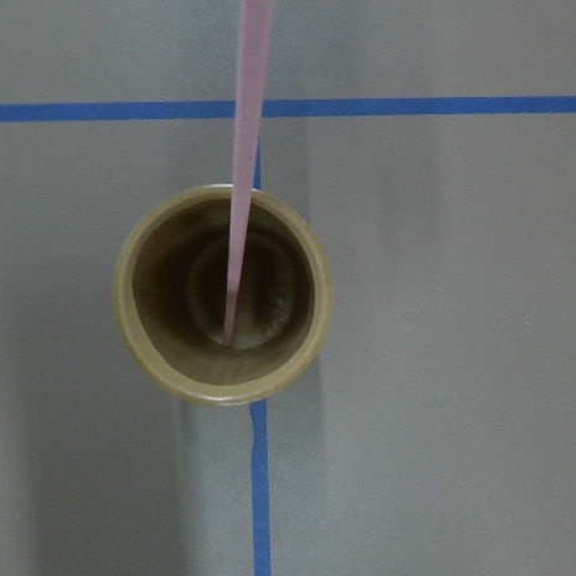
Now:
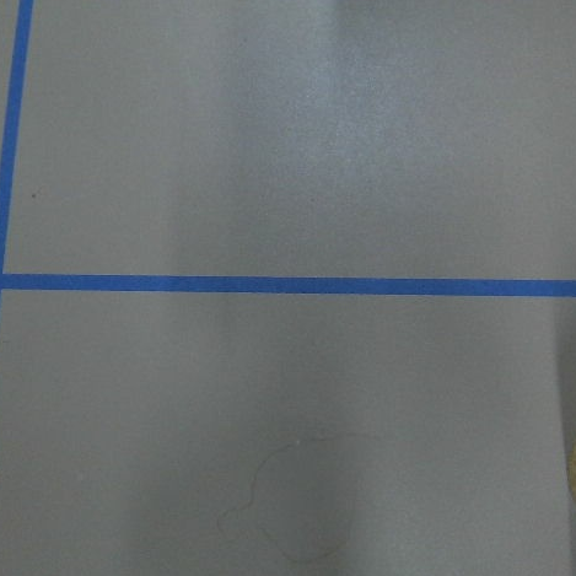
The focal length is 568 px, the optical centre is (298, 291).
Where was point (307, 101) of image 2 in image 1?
out of view
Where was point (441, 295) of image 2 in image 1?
[45, 121]
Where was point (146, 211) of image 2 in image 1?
out of view
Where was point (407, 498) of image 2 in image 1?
[18, 325]
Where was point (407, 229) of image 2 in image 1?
[6, 50]
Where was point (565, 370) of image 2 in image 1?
[171, 192]
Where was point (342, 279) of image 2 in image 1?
out of view
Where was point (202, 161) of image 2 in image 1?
out of view
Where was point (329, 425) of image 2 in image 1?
out of view
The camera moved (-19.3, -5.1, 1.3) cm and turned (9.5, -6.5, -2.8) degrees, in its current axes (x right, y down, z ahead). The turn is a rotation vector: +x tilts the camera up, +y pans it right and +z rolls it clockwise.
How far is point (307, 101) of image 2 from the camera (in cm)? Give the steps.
In image 1: out of view, so can't triangulate
Depth ~ 36.9 cm
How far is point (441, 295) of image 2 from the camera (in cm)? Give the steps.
In image 1: (45, 121)
Lens distortion: small
Without the rotation = (45, 121) rotated by (-9.5, 6.5, 2.8) degrees = (132, 215)
Disparity in x = 132 - 441 = -309 px
Pixels from centre = 132 - 298 = -166 px
Depth = (focal length * move right - pixels from centre * move ahead) / disparity = (568 * (-19.3) - (-166) * 1.3) / (-309) = (-10962.4 - (-215.8)) / (-309) = -10746.6 / (-309) = 34.8 cm
